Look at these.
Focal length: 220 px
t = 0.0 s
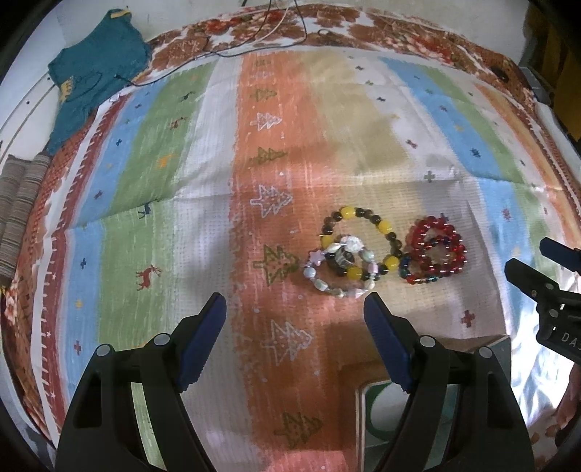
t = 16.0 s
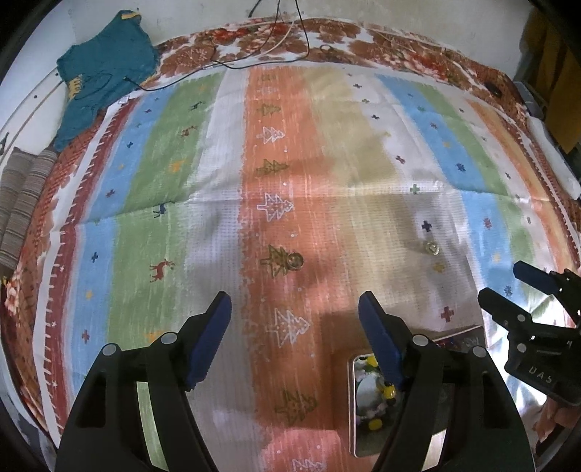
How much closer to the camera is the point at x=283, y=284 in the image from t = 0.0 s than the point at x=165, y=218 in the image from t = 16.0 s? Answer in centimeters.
5.4
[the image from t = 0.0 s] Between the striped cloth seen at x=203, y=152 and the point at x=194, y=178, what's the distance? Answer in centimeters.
4.5
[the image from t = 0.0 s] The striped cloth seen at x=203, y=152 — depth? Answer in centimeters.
25.4
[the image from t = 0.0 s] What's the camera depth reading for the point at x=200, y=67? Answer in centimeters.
35.8
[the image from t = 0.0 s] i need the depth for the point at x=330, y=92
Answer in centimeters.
30.0
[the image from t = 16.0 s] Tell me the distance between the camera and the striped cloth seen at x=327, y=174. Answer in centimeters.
28.2
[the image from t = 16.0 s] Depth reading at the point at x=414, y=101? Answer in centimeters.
38.9
